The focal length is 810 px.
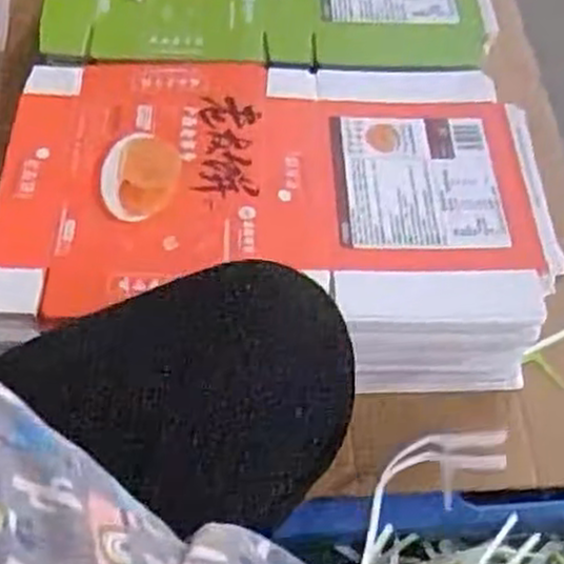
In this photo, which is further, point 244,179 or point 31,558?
point 244,179

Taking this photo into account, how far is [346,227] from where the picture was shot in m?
0.680

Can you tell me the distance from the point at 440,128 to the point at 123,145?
0.290 m

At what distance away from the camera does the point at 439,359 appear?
670 millimetres

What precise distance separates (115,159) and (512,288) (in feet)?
1.182

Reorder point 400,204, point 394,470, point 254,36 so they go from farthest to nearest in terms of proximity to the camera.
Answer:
point 254,36 → point 400,204 → point 394,470

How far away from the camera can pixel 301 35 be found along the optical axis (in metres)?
0.840

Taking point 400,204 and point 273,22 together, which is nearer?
point 400,204

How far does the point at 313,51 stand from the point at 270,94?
0.328 feet

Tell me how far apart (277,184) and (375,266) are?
0.384 feet

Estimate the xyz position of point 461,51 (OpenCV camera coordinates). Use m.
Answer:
(0.189, -0.243, 0.848)

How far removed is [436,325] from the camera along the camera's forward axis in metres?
0.638

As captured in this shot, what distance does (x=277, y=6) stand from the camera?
86.1 centimetres

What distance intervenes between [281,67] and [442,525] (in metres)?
0.453

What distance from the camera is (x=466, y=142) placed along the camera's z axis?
74.9cm

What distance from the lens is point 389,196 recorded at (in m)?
0.705

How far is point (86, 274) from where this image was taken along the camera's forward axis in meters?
0.654

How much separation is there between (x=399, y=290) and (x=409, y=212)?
0.079 metres

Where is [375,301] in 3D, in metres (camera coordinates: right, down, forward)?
(0.075, 0.016, 0.646)

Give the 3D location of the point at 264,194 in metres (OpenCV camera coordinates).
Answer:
(-0.015, -0.076, 0.703)

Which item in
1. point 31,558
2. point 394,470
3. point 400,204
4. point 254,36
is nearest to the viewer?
point 31,558

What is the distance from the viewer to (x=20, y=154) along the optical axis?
0.729 m

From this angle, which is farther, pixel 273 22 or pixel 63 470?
pixel 273 22
